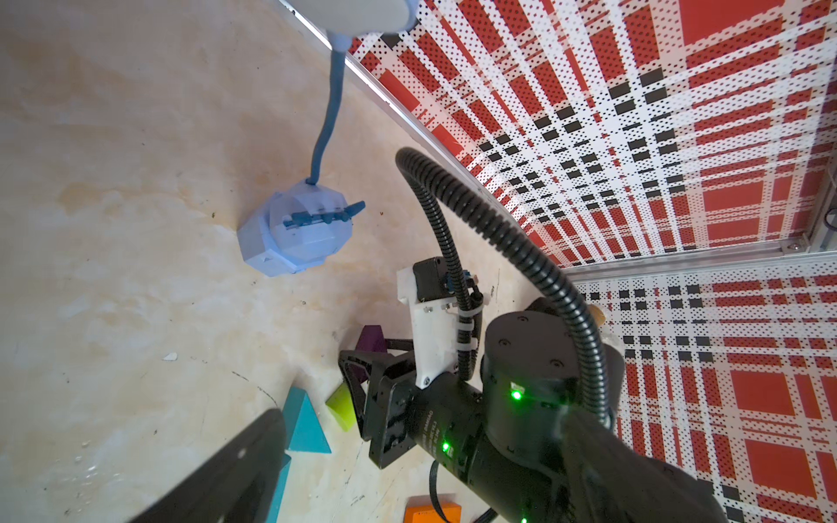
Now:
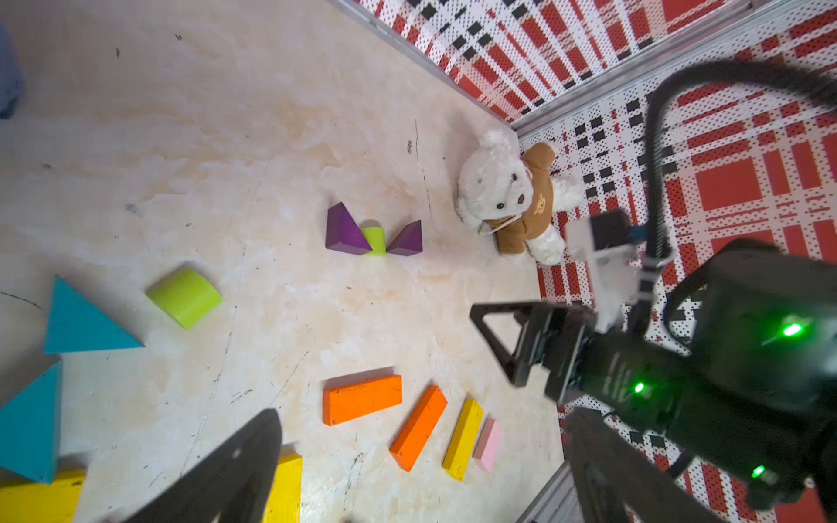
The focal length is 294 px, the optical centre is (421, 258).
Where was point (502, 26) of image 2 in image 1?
[575, 210]
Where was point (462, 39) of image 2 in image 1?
[541, 210]
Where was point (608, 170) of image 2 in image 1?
[648, 339]
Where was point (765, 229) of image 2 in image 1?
[799, 447]
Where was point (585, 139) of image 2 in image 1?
[628, 303]
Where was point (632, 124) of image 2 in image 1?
[672, 306]
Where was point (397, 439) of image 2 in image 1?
out of view
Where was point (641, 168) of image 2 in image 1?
[679, 347]
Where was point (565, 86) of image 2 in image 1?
[615, 257]
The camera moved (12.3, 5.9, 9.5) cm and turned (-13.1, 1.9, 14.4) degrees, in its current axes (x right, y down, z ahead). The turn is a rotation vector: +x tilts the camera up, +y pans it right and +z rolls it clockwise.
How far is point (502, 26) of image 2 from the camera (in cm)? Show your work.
In image 1: (575, 210)
Lens distortion: small, but non-square pixels can throw off triangulation
Estimated depth ≈ 50.6 cm
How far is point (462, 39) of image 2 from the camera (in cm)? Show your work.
In image 1: (541, 210)
Lens distortion: small, but non-square pixels can throw off triangulation
Estimated depth ≈ 52.8 cm
